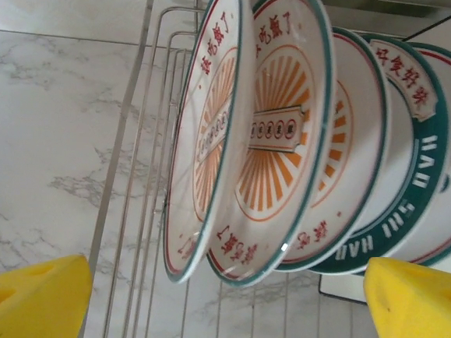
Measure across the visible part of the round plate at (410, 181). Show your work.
Actual size ≈ 13.0 cm
Edge pixels: (368, 258), (416, 52)
Size in the image = sqrt((416 - 368)^2 + (258 - 52)^2) = 212 px
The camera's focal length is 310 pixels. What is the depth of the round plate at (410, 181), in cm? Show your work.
Depth = focal length * actual size / size in the image = 310 * 13.0 / 212 = 19.0 cm
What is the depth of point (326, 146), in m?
0.125
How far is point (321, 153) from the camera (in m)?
0.125
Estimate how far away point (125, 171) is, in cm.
31.6
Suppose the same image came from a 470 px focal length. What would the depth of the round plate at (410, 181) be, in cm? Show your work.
Depth = focal length * actual size / size in the image = 470 * 13.0 / 212 = 28.8 cm
